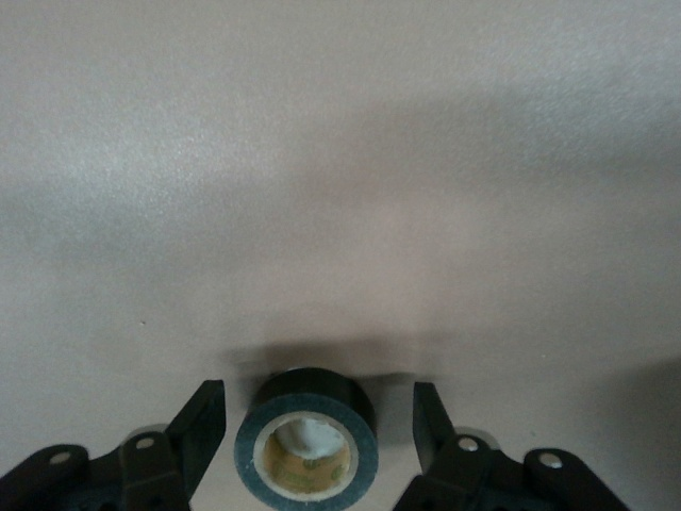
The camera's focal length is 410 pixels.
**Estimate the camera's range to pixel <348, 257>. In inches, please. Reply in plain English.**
The distance between the lens and pixel <348, 257> is 5.6 in.

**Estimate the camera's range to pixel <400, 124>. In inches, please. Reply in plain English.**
The distance between the lens and pixel <400, 124> is 5.1 in.

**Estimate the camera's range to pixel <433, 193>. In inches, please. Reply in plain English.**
The distance between the lens and pixel <433, 193> is 5.3 in.

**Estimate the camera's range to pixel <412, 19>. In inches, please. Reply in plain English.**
The distance between the lens and pixel <412, 19> is 4.8 in.

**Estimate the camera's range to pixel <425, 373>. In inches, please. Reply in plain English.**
The distance between the lens and pixel <425, 373> is 5.9 in.

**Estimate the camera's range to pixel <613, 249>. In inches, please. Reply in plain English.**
The distance between the lens and pixel <613, 249> is 5.3 in.

